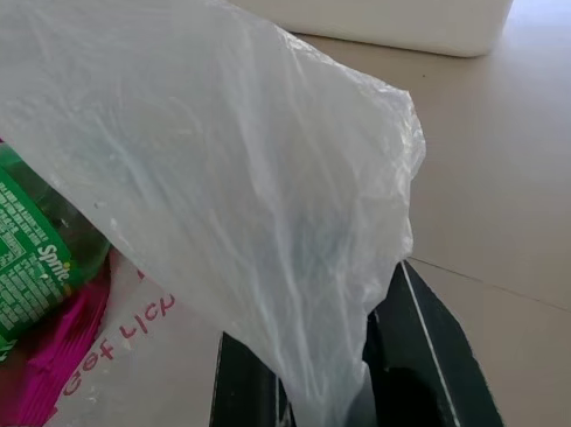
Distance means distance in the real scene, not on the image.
Measure how far the spot at (325, 394) and the spot at (438, 323) are from each other.
=> 1.8 centimetres
Depth difference? the spot at (28, 393) vs. the spot at (395, 119).
=> 4.9 centimetres
Depth-wise, the spot at (438, 323) or the spot at (474, 74): which comes first?
=> The spot at (438, 323)
Is the spot at (329, 100) further away from the camera than the spot at (325, 394)?
=> Yes
How much distance separates the camera from the spot at (232, 284)?
=> 6.6 centimetres
Q: distance between the spot at (395, 119) and the spot at (474, 74)?
=> 20.3 centimetres
